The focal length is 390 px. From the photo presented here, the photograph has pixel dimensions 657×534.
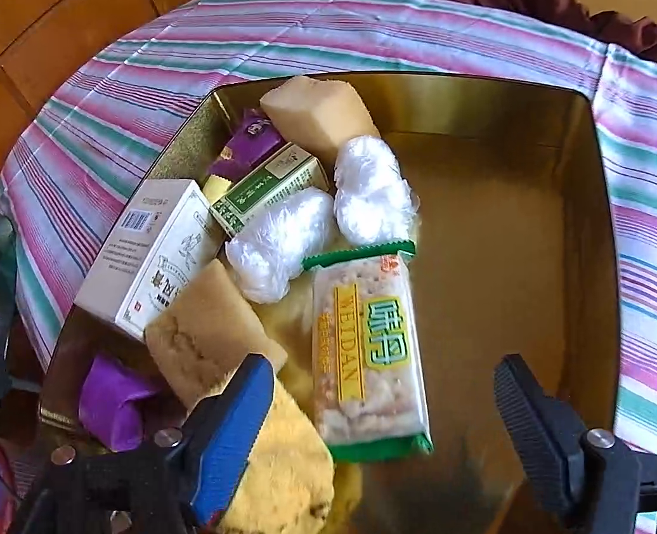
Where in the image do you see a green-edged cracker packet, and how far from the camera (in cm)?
(366, 351), 17.2 cm

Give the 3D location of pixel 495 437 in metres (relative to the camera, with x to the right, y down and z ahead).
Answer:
(0.076, 0.082, 0.159)

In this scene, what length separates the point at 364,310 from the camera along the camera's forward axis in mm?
184

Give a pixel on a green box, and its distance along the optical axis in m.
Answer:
(265, 186), 0.234 m

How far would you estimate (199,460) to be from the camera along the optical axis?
0.238 feet

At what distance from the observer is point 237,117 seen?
0.299m

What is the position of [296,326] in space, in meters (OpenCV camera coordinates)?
(-0.018, 0.033, 0.218)

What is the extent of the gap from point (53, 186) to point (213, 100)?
0.296 meters

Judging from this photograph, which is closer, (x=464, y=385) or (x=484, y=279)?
(x=464, y=385)

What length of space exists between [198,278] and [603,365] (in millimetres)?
195

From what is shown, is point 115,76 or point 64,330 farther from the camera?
point 115,76

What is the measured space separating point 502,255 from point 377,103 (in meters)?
0.134

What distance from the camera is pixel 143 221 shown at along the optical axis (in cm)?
22.1

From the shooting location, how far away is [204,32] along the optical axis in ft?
1.633

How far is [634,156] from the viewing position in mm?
207

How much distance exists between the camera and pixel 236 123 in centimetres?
30.5

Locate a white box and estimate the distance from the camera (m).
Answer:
[151, 249], 0.204 m

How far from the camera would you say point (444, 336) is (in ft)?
0.627

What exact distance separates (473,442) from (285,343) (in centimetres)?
11.3

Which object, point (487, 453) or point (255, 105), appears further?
point (255, 105)

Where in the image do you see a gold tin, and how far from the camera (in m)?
(493, 192), 0.223 m

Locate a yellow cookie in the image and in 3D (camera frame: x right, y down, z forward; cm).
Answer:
(278,490), at (-2.1, 8.2, 12.6)
